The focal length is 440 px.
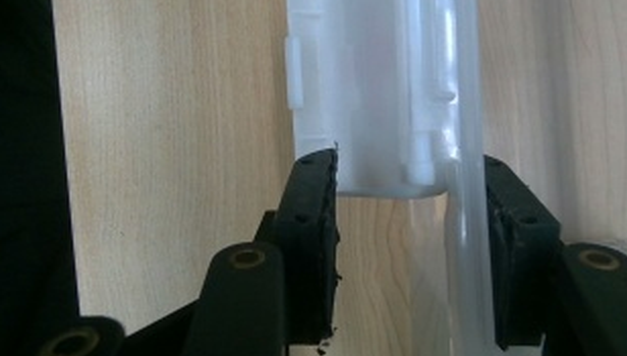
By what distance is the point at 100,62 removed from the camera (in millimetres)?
177

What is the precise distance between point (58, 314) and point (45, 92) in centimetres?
11.9

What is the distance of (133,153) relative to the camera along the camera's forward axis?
0.177 meters

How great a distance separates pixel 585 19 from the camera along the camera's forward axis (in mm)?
165

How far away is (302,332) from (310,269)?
1.2 cm

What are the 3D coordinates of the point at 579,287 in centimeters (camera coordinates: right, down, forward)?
(3.8, 1.6, 6.0)

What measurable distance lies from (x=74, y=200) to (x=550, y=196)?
7.28 inches

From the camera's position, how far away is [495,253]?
75 millimetres

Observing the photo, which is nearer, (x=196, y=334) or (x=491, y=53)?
(x=196, y=334)

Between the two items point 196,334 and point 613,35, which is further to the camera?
point 613,35

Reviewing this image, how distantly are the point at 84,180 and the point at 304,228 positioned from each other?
133 millimetres

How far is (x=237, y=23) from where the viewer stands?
0.174 meters

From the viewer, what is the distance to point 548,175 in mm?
167

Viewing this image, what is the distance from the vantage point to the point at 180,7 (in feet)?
0.573

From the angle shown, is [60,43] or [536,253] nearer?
[536,253]

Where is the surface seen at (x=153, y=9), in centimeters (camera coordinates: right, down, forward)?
(-6.1, -6.6, 17.5)

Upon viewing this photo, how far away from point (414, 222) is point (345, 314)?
4.5cm

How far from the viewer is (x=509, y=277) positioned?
7.1cm

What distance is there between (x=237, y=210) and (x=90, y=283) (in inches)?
2.42

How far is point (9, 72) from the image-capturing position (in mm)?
228

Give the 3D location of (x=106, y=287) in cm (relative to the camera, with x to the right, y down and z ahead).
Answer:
(-7.8, 4.2, 17.8)
